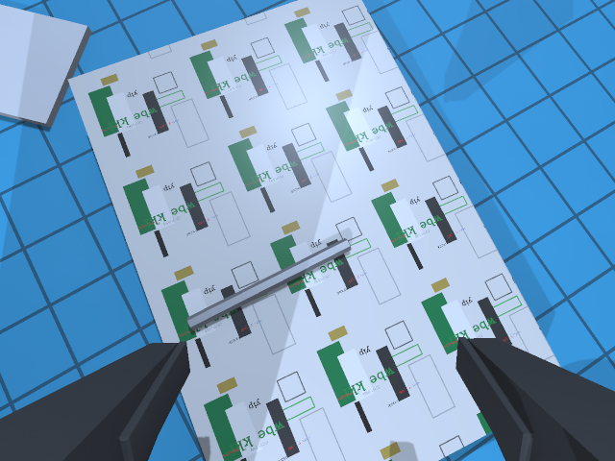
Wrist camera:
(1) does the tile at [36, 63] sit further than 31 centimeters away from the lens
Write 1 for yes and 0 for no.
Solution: 0
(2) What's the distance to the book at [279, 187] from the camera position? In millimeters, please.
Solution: 182 millimeters
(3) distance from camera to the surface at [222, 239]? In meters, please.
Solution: 0.176 meters
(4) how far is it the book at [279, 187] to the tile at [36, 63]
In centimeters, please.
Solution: 16.5 centimeters
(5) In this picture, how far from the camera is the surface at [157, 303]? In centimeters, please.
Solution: 16.9 centimeters
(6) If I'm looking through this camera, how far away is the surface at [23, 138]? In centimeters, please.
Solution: 21.3 centimeters
